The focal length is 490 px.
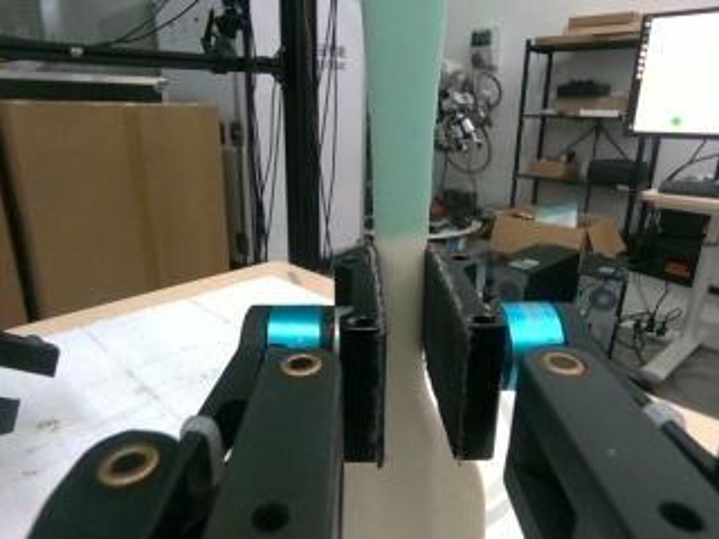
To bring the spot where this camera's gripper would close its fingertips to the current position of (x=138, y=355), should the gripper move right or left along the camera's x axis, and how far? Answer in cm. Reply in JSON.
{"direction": "left", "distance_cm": 22.9}

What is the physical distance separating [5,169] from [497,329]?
6.518ft

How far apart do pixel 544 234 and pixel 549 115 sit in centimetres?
82.0

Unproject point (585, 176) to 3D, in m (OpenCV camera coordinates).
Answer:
(1.360, -0.562, 2.954)

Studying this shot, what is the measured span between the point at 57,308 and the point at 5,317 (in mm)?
177

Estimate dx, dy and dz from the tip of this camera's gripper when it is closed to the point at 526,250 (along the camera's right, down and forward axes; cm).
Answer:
(62.4, -7.8, 174.0)

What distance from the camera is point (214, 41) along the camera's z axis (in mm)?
1297

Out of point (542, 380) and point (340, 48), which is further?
point (340, 48)

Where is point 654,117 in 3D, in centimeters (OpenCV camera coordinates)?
(91.8, -47.2, 152.3)

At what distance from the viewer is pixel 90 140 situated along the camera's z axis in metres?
1.677

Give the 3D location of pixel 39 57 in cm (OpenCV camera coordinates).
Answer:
(-68.2, -45.3, 102.0)

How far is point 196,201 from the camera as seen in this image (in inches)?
79.14

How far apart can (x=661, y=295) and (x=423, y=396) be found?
2.687 meters

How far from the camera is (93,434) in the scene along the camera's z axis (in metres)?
0.370

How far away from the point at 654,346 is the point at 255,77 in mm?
1695

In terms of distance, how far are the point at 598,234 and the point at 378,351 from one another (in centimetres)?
267.5

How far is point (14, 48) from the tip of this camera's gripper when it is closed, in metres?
1.218

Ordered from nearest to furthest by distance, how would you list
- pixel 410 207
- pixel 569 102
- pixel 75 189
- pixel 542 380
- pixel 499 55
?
pixel 542 380 < pixel 410 207 < pixel 75 189 < pixel 569 102 < pixel 499 55

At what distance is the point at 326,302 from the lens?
2.035ft

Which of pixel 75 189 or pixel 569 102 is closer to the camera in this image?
pixel 75 189

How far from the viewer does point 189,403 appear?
411mm

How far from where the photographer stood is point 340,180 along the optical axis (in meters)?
2.578

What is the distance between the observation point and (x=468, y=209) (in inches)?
130.39

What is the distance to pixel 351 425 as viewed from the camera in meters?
0.078

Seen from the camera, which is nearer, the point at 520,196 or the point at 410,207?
the point at 410,207

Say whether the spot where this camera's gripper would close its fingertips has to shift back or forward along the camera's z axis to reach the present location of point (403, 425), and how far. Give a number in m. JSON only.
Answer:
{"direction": "back", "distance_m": 0.017}

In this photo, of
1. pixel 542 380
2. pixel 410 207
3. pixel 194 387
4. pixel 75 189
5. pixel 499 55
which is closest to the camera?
pixel 542 380
